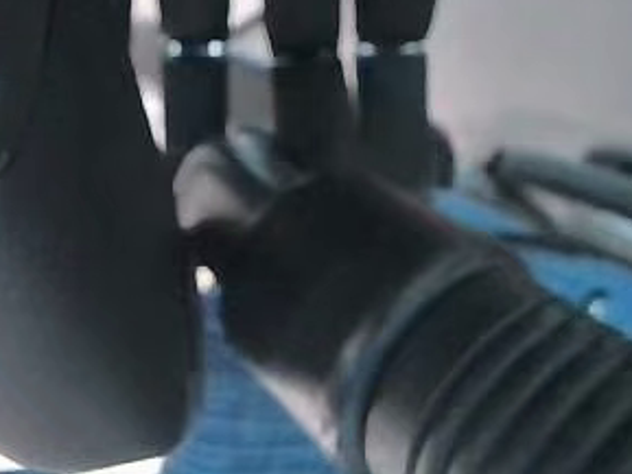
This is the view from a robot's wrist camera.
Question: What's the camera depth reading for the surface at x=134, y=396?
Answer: 92 mm

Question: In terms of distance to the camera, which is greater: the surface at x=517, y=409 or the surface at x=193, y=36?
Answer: The surface at x=193, y=36

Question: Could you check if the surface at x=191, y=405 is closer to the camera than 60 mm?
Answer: No

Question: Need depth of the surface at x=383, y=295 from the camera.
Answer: 82 mm

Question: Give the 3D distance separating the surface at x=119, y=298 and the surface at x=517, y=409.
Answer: 46 mm

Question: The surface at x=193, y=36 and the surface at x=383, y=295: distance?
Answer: 86 mm

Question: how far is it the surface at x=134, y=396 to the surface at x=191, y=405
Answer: 13 mm

